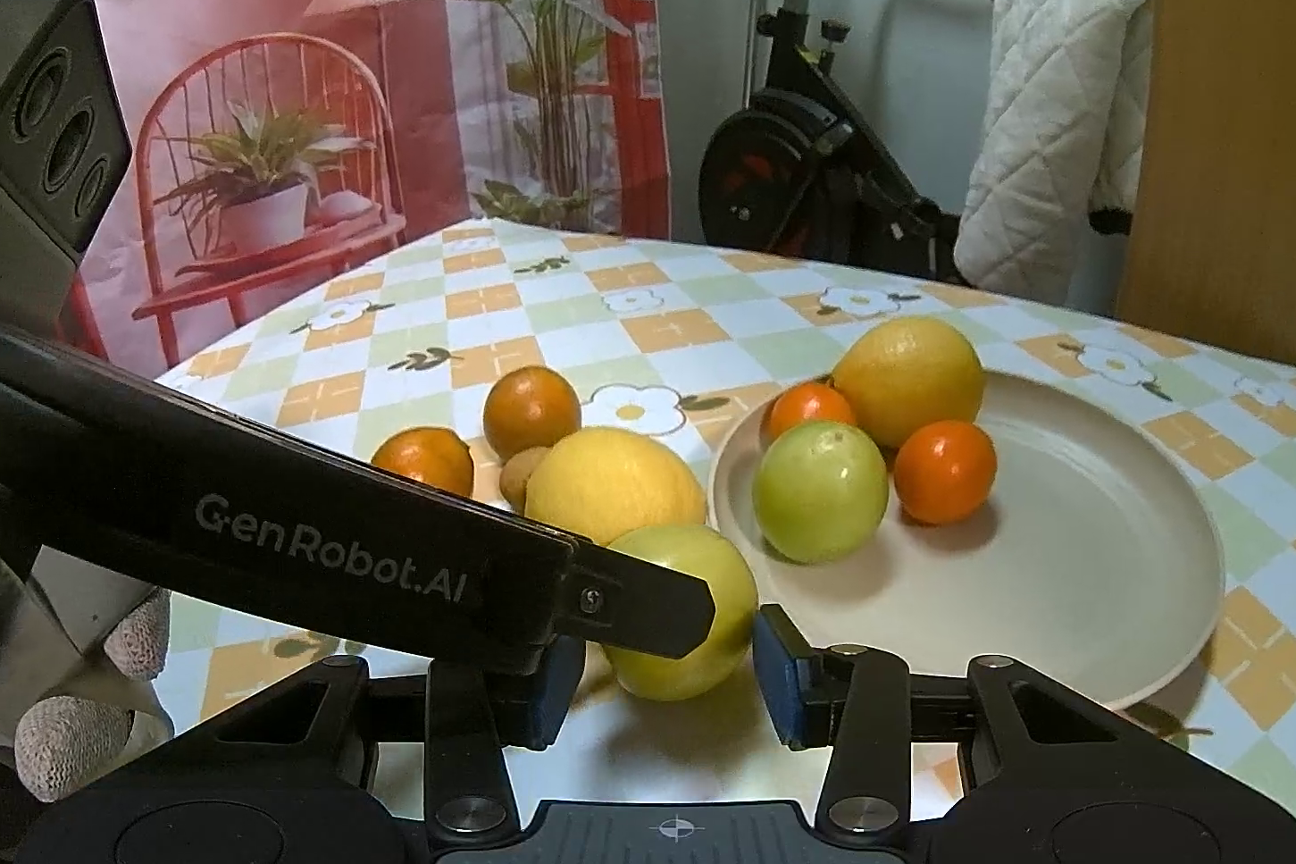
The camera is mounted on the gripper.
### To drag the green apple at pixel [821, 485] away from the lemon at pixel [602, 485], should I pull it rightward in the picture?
yes

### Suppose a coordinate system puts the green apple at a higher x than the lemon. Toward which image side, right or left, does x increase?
right

